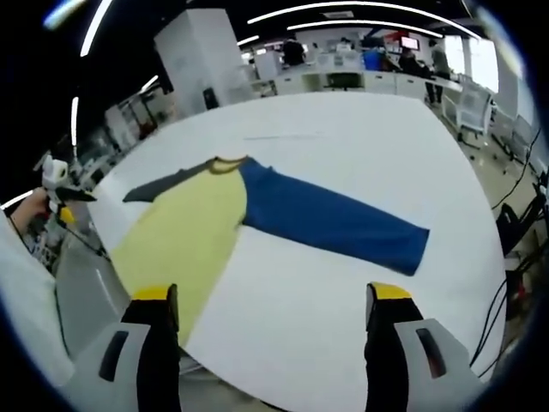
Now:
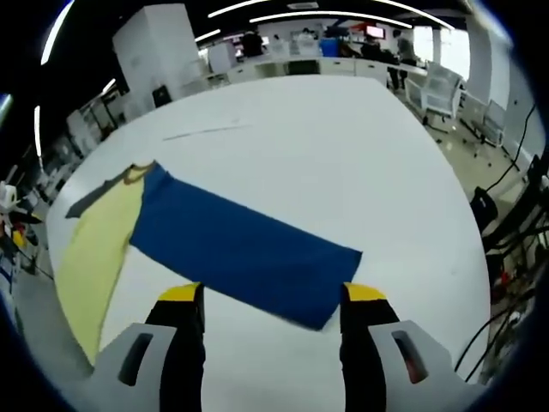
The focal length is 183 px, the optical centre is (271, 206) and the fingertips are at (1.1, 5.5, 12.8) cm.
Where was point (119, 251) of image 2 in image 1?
[231, 230]
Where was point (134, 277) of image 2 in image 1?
[255, 252]
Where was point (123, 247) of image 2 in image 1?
[236, 227]
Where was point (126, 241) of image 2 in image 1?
[239, 222]
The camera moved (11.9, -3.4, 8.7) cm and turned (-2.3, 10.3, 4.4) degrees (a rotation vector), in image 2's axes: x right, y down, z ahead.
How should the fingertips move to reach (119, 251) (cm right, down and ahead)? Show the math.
Match in image 1: (231, 230)
Lens distortion: too large to triangulate
Depth ≈ 21.2 cm
Right of the camera ≈ -24.5 cm
Down from the camera ≈ 7.2 cm
Offset = (right, down, depth) − fingertips = (-24.5, 7.2, 21.2) − (1.1, 5.5, 12.8) = (-25.6, 1.7, 8.4) cm
Between the fingers? no
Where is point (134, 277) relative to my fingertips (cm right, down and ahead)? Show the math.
Match in image 1: (255, 252)
Lens distortion: too large to triangulate
Depth ≈ 18.6 cm
Right of the camera ≈ -19.1 cm
Down from the camera ≈ 9.9 cm
Offset = (right, down, depth) − fingertips = (-19.1, 9.9, 18.6) − (1.1, 5.5, 12.8) = (-20.2, 4.4, 5.8) cm
Between the fingers? no
